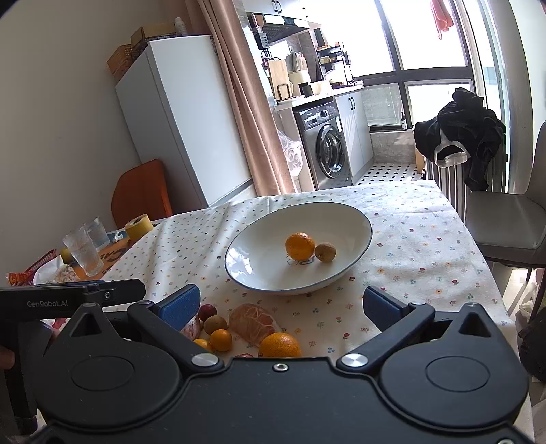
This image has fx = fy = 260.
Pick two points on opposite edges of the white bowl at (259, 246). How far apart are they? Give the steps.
Actual span ≈ 20.1 cm
Edges: (225, 268), (372, 231)
Span in pixels = √((372 − 225)² + (268 − 231)²) = 152 px
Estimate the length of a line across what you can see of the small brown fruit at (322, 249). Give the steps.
Actual span ≈ 3.0 cm
Edges: (316, 245), (333, 258)
Span in pixels = √((333 − 316)² + (258 − 245)²) = 21 px
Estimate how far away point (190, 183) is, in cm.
115.6
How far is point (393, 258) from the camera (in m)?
0.307
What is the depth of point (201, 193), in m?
1.160
